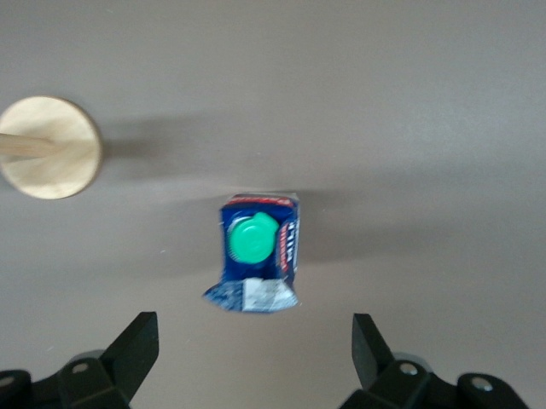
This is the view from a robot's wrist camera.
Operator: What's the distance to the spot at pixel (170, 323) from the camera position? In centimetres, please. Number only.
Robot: 44.0
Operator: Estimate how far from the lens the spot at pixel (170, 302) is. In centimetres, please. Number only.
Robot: 43.6
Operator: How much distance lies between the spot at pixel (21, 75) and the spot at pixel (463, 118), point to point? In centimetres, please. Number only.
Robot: 54.4
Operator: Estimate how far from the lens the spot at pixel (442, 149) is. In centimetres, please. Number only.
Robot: 41.6
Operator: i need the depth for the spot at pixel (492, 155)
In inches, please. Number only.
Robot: 16.4
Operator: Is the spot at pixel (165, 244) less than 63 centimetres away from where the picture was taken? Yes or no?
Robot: yes
